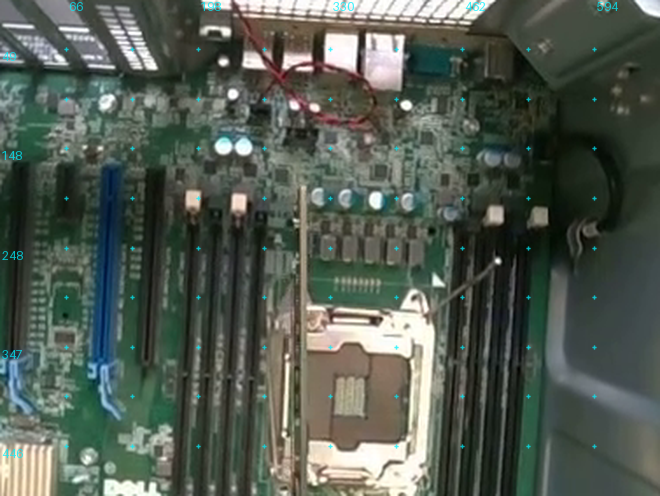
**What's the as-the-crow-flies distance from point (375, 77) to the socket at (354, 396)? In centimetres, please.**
about 14.6 centimeters

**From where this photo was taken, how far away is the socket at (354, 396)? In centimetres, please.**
about 32.7 centimeters

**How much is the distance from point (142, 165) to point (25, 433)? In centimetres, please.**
about 13.8 centimeters

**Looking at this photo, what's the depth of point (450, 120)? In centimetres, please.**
about 33.6 centimeters

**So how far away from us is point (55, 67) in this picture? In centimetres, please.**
about 30.6 centimeters

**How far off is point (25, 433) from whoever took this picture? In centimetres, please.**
about 30.8 centimeters

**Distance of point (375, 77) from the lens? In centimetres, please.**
about 30.0 centimeters

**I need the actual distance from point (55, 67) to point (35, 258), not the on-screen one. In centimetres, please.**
about 8.9 centimeters

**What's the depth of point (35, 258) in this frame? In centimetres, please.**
about 31.0 centimeters

